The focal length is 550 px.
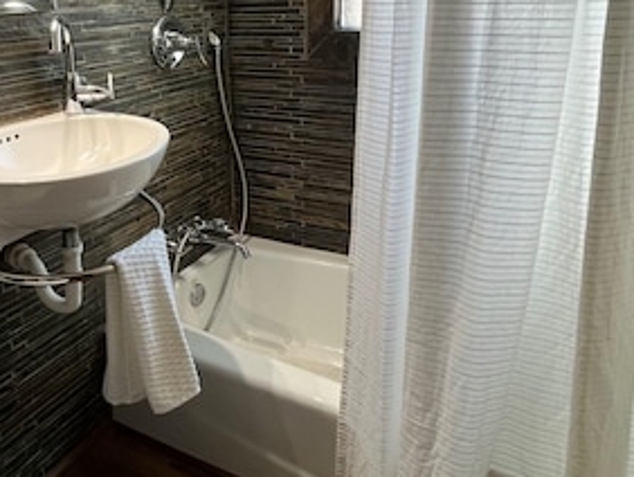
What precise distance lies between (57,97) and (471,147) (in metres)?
1.04

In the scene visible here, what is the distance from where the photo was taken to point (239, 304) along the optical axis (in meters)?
2.19

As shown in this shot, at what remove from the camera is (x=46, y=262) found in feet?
4.71

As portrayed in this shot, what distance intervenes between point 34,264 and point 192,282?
2.55ft

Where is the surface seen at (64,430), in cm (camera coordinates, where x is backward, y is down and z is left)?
(-162, 54, 74)

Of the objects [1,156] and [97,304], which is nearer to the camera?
[1,156]

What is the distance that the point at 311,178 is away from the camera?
2.09 metres

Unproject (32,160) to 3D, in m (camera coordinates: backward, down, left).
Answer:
(-1.22, -0.19, 0.68)

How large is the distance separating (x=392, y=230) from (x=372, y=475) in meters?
0.58

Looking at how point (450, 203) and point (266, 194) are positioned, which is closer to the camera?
point (450, 203)

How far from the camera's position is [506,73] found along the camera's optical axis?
3.03 feet

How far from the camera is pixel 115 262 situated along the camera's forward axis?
4.29 ft

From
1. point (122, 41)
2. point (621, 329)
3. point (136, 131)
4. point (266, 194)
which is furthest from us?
point (266, 194)

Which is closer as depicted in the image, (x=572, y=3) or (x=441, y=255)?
(x=572, y=3)

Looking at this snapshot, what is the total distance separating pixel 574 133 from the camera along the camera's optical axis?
3.25 feet

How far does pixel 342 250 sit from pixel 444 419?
1.05 meters

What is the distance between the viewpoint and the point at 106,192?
101 centimetres

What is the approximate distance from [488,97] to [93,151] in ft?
3.02

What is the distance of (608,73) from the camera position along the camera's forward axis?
86cm

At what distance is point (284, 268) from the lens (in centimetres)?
215

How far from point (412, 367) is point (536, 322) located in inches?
9.7

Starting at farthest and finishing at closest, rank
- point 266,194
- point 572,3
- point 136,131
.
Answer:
point 266,194 > point 136,131 > point 572,3

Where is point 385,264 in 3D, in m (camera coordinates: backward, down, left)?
(-1.17, 0.04, -0.13)
